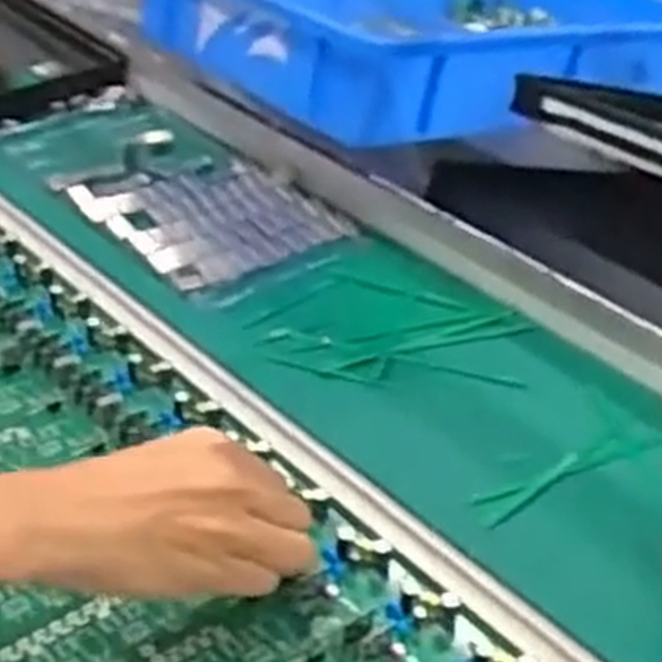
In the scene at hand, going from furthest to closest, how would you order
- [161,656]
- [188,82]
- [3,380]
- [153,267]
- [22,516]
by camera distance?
[188,82], [153,267], [3,380], [161,656], [22,516]

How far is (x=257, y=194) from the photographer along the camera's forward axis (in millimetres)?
929

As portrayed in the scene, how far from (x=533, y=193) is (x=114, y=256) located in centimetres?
31.7

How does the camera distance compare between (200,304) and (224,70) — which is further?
(224,70)

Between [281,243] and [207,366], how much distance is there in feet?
0.509

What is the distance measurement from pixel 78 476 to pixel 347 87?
1.317 ft

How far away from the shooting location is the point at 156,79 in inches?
41.47

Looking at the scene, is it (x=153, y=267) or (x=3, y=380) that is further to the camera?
(x=153, y=267)

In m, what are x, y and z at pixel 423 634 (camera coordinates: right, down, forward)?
(0.044, 0.146, 0.572)

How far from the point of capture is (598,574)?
23.27 inches

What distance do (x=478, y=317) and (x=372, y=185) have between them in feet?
0.483

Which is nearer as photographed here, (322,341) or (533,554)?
(533,554)

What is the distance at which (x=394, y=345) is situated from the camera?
2.502 ft

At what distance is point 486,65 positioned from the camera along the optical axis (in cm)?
81.7

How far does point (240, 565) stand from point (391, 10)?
2.530 ft

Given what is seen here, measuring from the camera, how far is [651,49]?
96.8 centimetres

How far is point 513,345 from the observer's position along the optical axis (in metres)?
0.770

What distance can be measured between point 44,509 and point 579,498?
29.7cm

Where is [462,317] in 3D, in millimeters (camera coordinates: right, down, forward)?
(86, -9, 790)

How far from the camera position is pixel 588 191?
0.880 m

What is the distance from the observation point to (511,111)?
2.728 feet

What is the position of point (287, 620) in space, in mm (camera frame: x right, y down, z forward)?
(-21, 142, 582)

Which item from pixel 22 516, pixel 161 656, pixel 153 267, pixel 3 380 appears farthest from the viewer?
pixel 153 267
